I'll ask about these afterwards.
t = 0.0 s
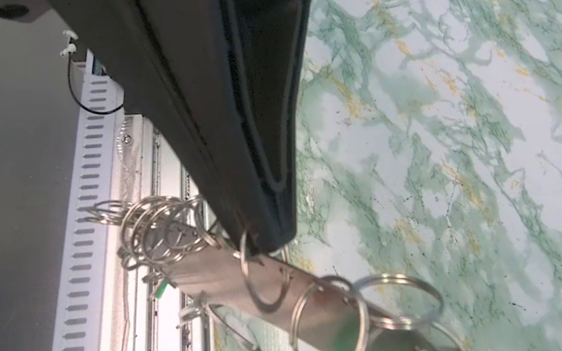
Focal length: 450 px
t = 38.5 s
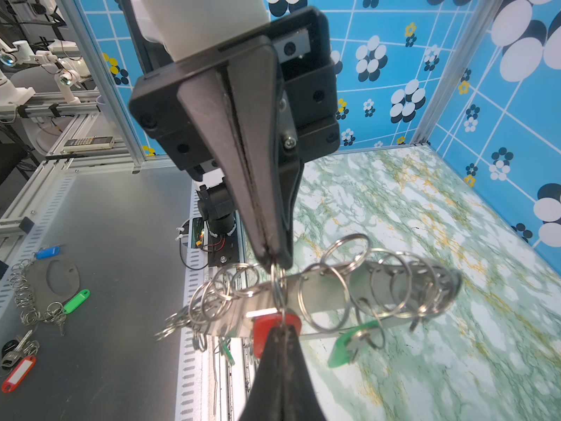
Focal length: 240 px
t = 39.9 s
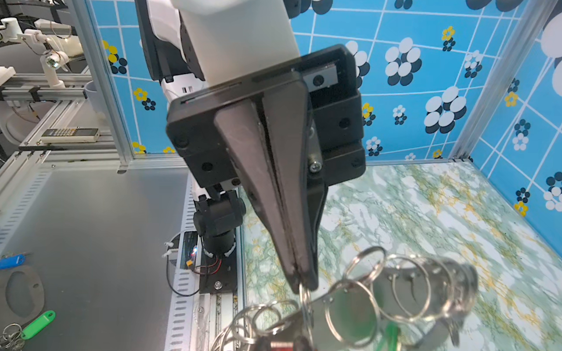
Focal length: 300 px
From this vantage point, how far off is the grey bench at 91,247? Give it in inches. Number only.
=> 23.5
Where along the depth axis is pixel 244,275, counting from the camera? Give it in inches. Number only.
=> 22.8
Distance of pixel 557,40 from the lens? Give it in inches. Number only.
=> 27.9
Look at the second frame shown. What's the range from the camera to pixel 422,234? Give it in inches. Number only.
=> 24.2
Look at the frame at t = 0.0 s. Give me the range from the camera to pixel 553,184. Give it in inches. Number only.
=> 19.1
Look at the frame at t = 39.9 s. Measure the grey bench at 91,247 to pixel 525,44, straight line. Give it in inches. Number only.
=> 44.3
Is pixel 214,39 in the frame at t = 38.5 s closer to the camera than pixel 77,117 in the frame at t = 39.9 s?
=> yes
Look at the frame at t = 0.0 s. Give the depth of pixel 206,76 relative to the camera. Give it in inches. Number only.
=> 3.7
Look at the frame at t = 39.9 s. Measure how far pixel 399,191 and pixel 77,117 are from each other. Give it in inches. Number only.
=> 39.1
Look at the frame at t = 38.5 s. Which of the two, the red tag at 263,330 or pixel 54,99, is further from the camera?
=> pixel 54,99
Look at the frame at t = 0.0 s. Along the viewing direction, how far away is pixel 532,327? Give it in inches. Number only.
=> 16.7
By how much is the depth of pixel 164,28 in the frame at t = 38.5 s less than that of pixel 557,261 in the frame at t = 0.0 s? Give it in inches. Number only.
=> 13.5
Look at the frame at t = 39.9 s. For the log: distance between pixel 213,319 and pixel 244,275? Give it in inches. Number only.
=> 3.8
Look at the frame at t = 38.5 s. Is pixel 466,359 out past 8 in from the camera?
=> yes
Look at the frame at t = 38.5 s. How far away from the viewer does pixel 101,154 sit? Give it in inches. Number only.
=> 30.0
